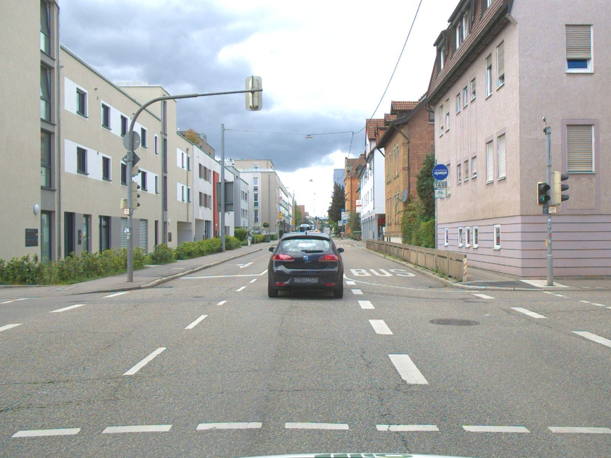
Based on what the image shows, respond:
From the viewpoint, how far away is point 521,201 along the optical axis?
18019mm

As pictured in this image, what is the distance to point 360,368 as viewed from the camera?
693cm

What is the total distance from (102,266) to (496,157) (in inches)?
542

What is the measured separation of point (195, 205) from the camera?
60545 mm

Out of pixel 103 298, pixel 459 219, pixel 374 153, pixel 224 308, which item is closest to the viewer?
pixel 224 308

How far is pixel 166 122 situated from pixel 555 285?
129 ft

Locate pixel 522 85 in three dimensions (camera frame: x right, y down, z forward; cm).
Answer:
(643, -406, 1803)

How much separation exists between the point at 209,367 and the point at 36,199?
22.4m

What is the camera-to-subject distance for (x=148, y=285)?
18.9 m

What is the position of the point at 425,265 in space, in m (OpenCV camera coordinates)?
(4.82, 1.37, 24.54)

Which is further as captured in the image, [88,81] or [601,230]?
[88,81]

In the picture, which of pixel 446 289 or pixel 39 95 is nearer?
pixel 446 289

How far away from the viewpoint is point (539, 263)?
18.0 meters

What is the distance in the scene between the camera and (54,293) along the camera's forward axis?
1689 centimetres

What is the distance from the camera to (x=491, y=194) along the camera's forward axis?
69.6ft

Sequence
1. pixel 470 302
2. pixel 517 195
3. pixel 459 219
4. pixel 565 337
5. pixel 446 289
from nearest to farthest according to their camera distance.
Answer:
pixel 565 337 → pixel 470 302 → pixel 446 289 → pixel 517 195 → pixel 459 219

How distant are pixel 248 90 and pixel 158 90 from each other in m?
30.8

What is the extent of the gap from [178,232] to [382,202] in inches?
823

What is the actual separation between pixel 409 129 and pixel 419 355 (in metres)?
36.6

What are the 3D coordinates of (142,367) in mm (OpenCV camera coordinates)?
(-1852, 1499, 7100)

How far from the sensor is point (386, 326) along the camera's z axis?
9.91 m

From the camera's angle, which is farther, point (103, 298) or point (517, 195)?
point (517, 195)

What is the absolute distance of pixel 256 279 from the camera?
68.1 feet
